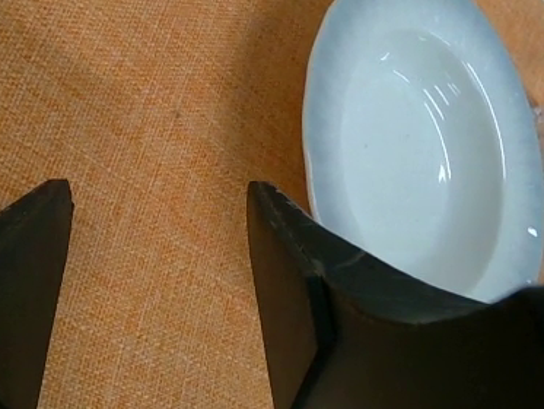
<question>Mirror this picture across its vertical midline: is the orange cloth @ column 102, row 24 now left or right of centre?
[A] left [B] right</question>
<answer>[B] right</answer>
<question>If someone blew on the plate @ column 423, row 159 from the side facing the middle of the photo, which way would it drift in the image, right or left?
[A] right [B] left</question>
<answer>[A] right</answer>
